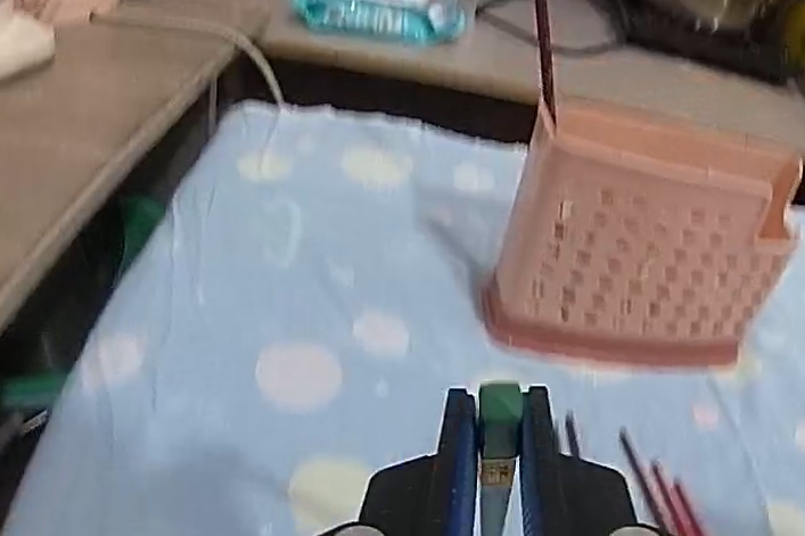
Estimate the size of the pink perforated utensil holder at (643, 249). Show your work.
True span: about 16.1 cm
Opposite edges: (616, 362), (674, 121)
Apparent span = sqrt((674 - 616)^2 + (362 - 121)^2) = 248 px
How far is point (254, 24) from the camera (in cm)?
68.7
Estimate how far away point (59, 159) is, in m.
0.422
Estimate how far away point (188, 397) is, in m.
0.346
